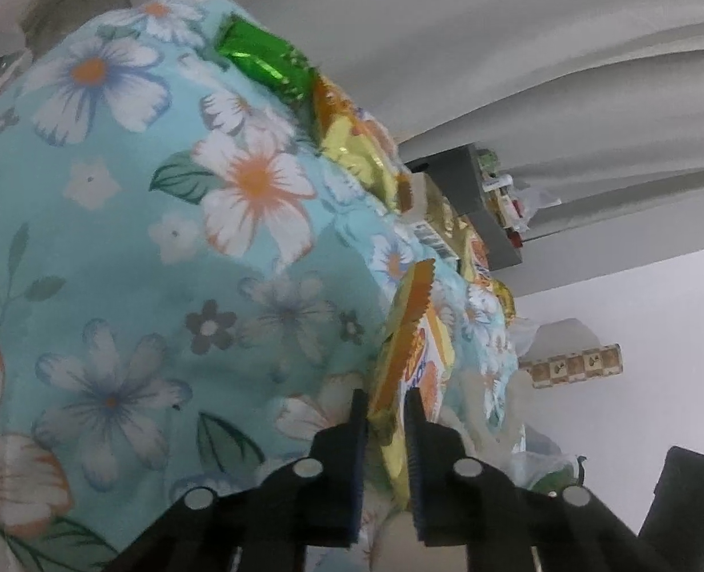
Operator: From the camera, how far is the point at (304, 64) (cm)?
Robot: 19 centimeters
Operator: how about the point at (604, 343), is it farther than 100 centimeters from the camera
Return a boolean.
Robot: true
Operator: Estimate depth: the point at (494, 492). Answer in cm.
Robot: 6 centimeters
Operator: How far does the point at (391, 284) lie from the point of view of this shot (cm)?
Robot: 21 centimeters
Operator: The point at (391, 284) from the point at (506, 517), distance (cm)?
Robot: 16 centimeters
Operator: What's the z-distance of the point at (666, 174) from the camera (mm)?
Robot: 1101 millimeters
